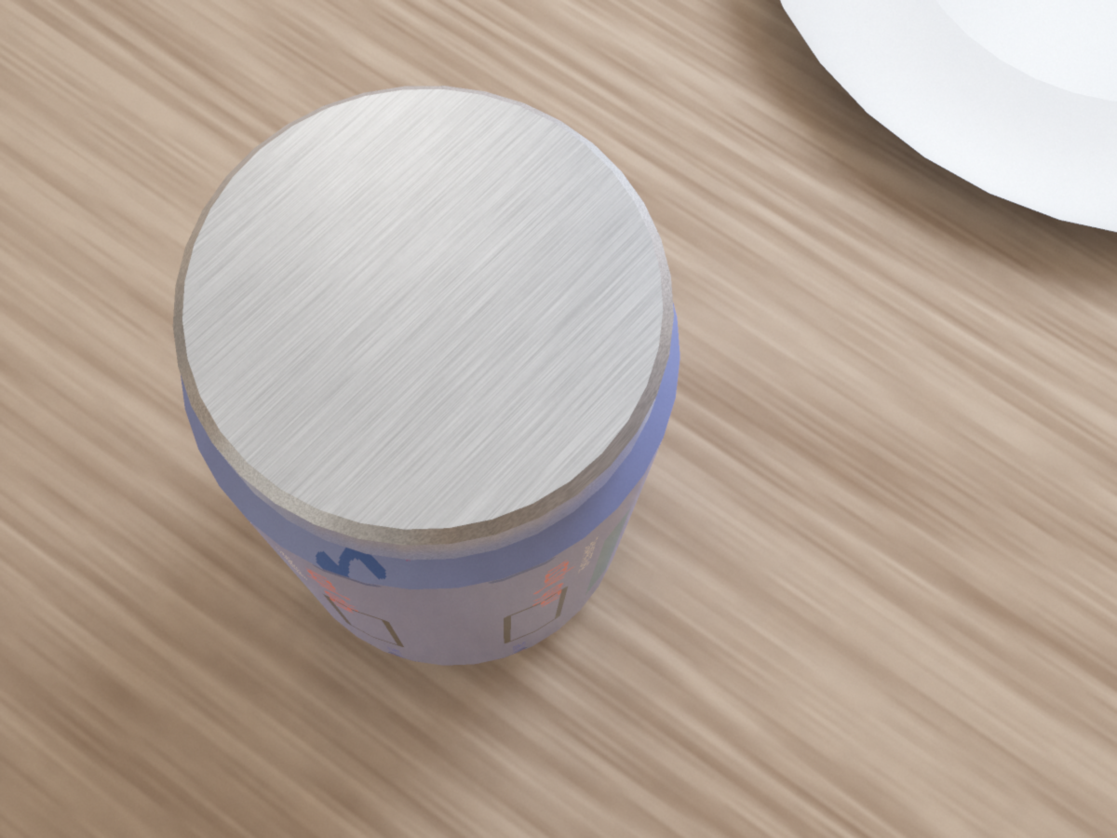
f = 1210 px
### Please give distance of the jar near column 431, row 363 from the spot at pixel column 1060, row 109. [centimeters]
24.8

### Please give distance of the spot at pixel column 478, row 225 from the spot at pixel column 444, row 507. [centimeters]
4.7

### Please give distance of the spot at pixel column 928, row 133 from the spot at pixel column 908, row 142. [centimeters]
0.7

### Please give distance of the spot at pixel column 188, row 223 from the spot at pixel column 256, row 431. [centimeters]
17.5

### Please determine whether the spot at pixel column 478, row 225 is closer to the camera than the spot at pixel column 928, row 133. Yes or no?
Yes.

